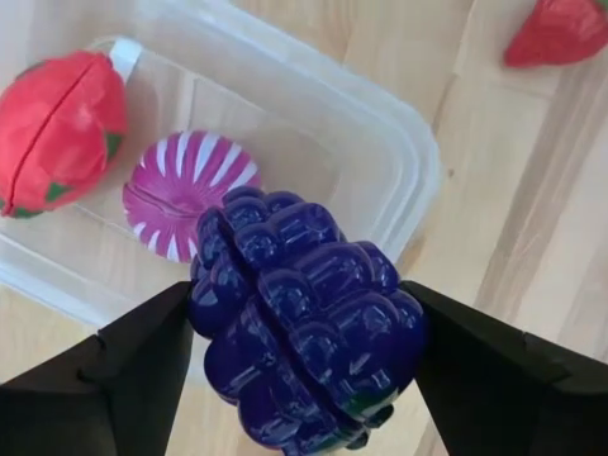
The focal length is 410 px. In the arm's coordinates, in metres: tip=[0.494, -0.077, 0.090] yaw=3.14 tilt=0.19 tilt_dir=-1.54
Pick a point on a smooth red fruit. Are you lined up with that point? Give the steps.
Smooth red fruit: pixel (566, 32)
Spot straight below the gripper: (299, 303)
Error right in the picture ~ 0.107 m
Error up in the picture ~ 0.086 m
Picture right, in the arm's axes = (cos(yaw), sin(yaw)) = (cos(3.14), sin(3.14)) = (-1.000, 0.002)
Picture up, in the arm's axes = (-sin(yaw), cos(yaw)) = (-0.002, -1.000)
Move = error right * picture right + error up * picture up = 0.107 * (-1.000, 0.002) + 0.086 * (-0.002, -1.000) = (-0.107, -0.086) m
Goal = tip + move = (0.494, -0.077) + (-0.107, -0.086) = (0.387, -0.163) m
Length of the move = sqrt((-0.107)**2 + (-0.086)**2) = 0.137 m
Lined up (within 0.02 m)? 0.137 >= 0.02, so no
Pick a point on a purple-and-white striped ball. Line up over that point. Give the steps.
Purple-and-white striped ball: pixel (195, 165)
Spot straight below the gripper: (299, 303)
Error right in the picture ~ -0.035 m
Error up in the picture ~ 0.037 m
Picture right, in the arm's axes = (cos(yaw), sin(yaw)) = (cos(3.14), sin(3.14)) = (-1.000, 0.002)
Picture up, in the arm's axes = (-sin(yaw), cos(yaw)) = (-0.002, -1.000)
Move = error right * picture right + error up * picture up = -0.035 * (-1.000, 0.002) + 0.037 * (-0.002, -1.000) = (0.035, -0.037) m
Goal = tip + move = (0.494, -0.077) + (0.035, -0.037) = (0.529, -0.114) m
Length of the move = sqrt(0.035**2 + (-0.037)**2) = 0.051 m
Lined up before the move (within 0.02 m)? 0.051 >= 0.02, so no
